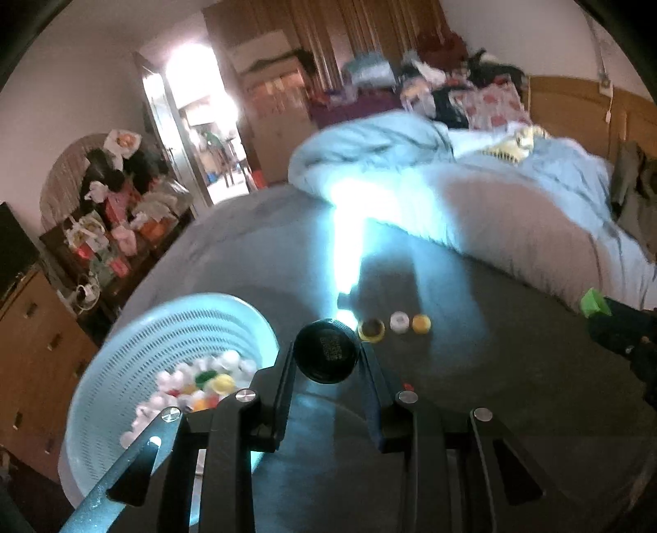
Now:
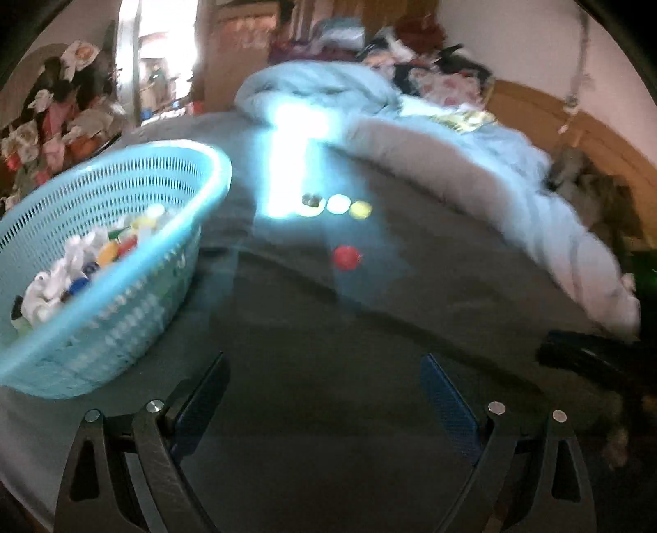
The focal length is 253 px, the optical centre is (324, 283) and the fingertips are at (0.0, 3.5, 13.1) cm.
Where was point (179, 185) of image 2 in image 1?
[242, 338]
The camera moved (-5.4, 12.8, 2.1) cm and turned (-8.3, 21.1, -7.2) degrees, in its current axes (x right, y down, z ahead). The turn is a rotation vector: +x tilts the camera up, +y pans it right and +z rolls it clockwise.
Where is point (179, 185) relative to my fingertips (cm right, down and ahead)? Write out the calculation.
In image 1: (242, 338)
Lens distortion: too large to triangulate
Depth by eye ≈ 25.0 cm
Right of the camera ≈ -17.2 cm
Down from the camera ≈ -11.7 cm
Offset = (right, down, depth) - fingertips = (-17.2, -11.7, 25.0) - (0.0, 3.5, 13.1) = (-17.2, -15.2, 11.9) cm
If I closed now, would that point be between the fingertips? no
